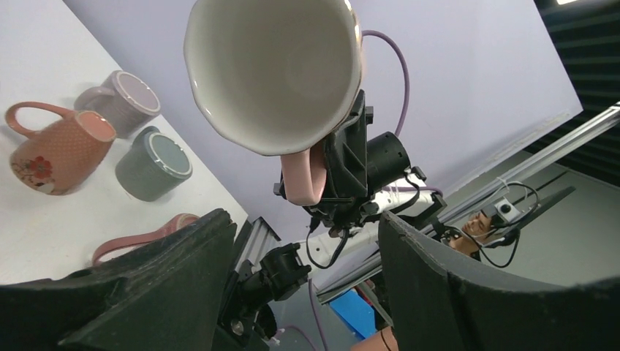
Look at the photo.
If the gripper moved a little to the right in this view, would it get closer to the orange mug at (61, 153)?
(A) yes
(B) no

B

If the cream mug at (274, 61) tows the orange mug at (61, 153) behind it, which way is the pair heading in the image, right or left?
(A) right
(B) left

A

Applying a synthetic depth-of-field filter focused right near the lens, which would lose less detail, the orange mug at (61, 153) or the cream mug at (274, 61)?
(A) the orange mug
(B) the cream mug

B

